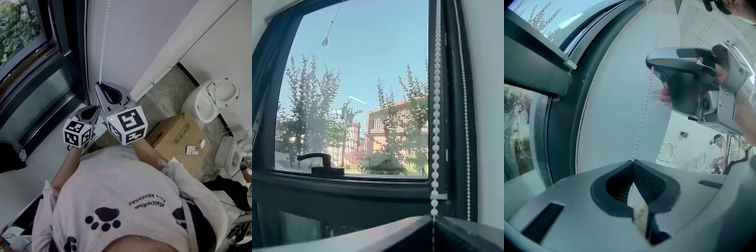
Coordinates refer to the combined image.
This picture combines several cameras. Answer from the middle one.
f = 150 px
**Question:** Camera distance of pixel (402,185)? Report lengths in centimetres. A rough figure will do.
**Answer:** Roughly 29 cm.

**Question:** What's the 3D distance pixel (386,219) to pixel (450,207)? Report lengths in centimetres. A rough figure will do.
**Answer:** Roughly 13 cm in a straight line.

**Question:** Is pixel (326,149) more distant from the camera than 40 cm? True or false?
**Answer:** true

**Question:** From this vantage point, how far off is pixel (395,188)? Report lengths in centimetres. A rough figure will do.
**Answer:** Pixel (395,188) sits about 28 cm away.

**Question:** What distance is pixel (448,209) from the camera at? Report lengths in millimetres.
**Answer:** It's about 240 mm away.

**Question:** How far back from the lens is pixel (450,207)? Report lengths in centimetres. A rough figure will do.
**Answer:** It's 24 cm away.

